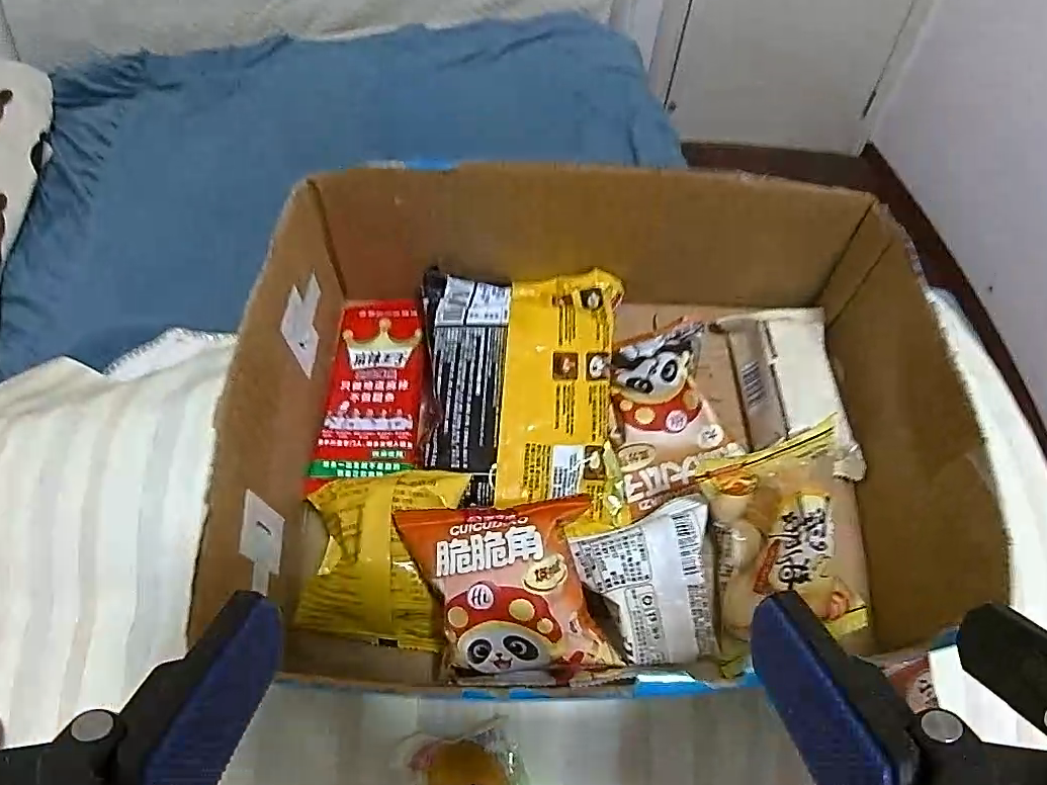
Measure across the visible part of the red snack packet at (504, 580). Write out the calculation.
True size ≈ 7.1 cm
Opposite edges: (494, 510), (518, 671)
Size in the image = √((518 - 494)² + (671 - 510)²) = 163 px
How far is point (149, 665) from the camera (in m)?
0.278
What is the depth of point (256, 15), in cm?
128.3
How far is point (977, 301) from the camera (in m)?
1.619
